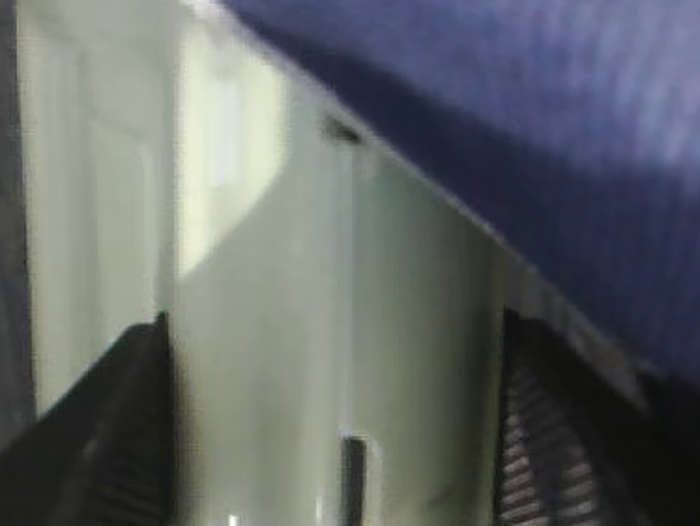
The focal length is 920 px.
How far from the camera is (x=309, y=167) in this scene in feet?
0.321

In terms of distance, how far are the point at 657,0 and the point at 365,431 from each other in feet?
0.188

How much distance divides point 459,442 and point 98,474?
0.045 meters

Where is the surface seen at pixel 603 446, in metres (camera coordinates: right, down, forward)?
(0.023, 0.017, 0.087)

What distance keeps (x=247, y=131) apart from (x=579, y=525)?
0.168 ft

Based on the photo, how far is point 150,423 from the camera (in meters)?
0.101

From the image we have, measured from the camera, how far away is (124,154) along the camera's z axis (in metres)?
0.119

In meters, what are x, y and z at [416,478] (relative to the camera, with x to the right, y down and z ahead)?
(0.008, 0.025, 0.109)

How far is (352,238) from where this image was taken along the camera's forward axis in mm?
99

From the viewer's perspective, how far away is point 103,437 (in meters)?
0.088

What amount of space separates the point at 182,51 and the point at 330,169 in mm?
22

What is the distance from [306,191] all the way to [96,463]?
3.4 cm

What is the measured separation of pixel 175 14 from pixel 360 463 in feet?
0.182

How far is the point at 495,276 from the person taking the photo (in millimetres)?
110

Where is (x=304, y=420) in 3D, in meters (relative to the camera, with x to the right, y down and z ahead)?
(-0.005, 0.018, 0.105)

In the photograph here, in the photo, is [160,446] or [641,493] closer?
[641,493]

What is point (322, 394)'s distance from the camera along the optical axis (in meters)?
0.104

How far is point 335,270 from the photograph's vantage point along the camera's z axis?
100mm

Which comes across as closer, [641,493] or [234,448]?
[641,493]

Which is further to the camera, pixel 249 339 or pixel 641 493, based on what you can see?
pixel 249 339

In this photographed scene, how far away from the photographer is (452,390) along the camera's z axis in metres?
0.108
